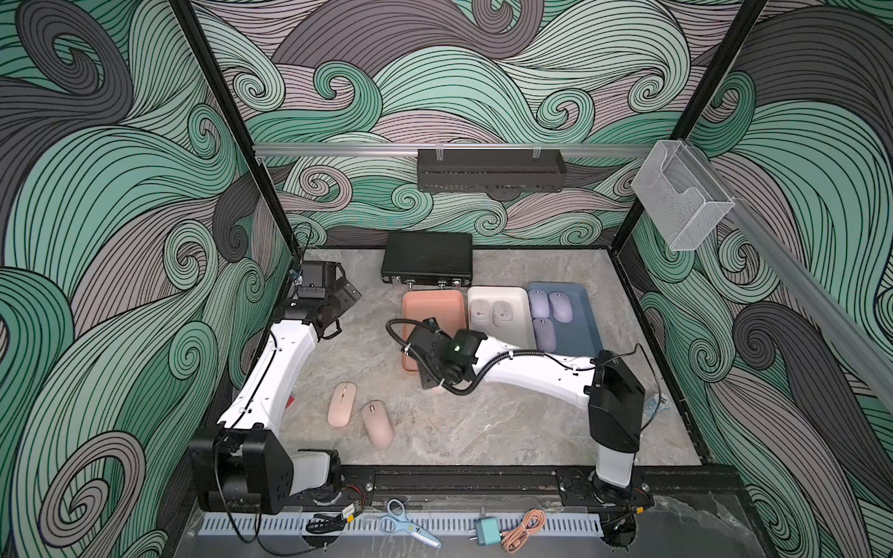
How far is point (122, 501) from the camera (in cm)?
59.8
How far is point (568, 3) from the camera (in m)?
0.74
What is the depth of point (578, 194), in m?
1.12
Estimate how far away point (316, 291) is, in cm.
62.0
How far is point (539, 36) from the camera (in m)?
0.78
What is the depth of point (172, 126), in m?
0.72
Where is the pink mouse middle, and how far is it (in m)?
(378, 425), 0.819 m
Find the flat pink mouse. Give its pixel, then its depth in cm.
(341, 409), 85.1 cm
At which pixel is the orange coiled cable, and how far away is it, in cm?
(513, 540), 66.4 cm
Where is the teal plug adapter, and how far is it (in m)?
(488, 530), 0.677 m
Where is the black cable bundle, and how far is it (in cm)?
(319, 523), 73.3 cm
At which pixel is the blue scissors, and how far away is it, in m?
(397, 520), 0.706 m
